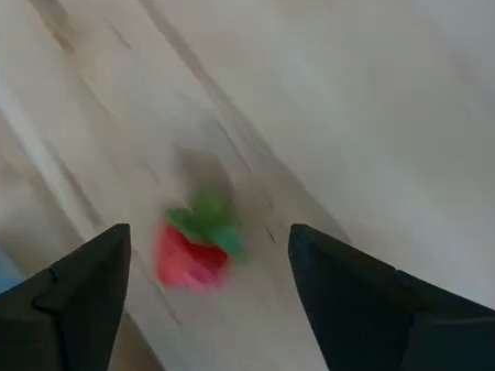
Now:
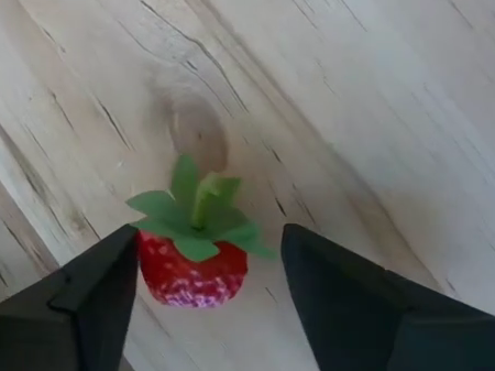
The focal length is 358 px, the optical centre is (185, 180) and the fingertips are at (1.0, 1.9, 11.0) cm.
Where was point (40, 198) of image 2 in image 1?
[90, 219]
